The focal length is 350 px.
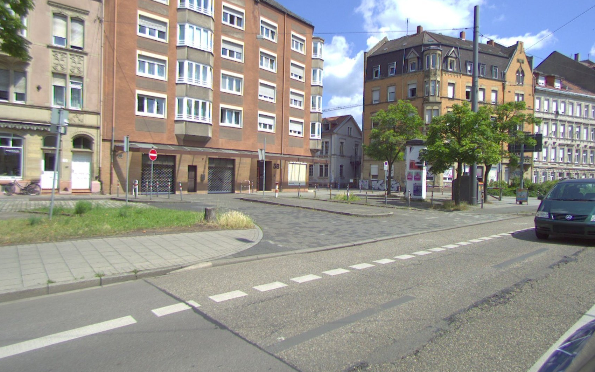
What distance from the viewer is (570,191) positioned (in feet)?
38.9

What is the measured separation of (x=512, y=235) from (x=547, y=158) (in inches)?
2033

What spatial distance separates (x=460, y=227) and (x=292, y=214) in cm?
642

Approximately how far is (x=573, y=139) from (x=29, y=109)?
66.8m

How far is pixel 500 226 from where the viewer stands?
12721 millimetres

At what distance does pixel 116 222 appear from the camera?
9.88 m

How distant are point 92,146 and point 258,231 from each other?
17727mm

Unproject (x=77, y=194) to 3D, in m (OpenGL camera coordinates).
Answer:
(-13.95, -0.49, -21.69)

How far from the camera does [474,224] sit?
13.5 meters

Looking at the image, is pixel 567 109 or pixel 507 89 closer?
pixel 507 89

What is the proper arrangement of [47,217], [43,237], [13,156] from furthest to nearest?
1. [13,156]
2. [47,217]
3. [43,237]

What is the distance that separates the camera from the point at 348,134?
5582 cm

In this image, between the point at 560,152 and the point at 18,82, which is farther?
the point at 560,152

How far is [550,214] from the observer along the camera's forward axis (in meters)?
9.71

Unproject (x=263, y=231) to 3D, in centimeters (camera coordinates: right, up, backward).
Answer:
(-100, -127, -1022)

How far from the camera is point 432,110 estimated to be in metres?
43.6

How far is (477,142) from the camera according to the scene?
60.0ft

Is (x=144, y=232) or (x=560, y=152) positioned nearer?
(x=144, y=232)

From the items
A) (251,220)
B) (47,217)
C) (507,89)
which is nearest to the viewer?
(47,217)

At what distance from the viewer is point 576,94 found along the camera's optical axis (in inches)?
2094

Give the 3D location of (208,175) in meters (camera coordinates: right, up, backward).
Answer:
(-8.16, 0.95, -31.66)

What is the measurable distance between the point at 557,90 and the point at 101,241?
6265cm

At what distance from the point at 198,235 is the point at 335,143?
46.1m
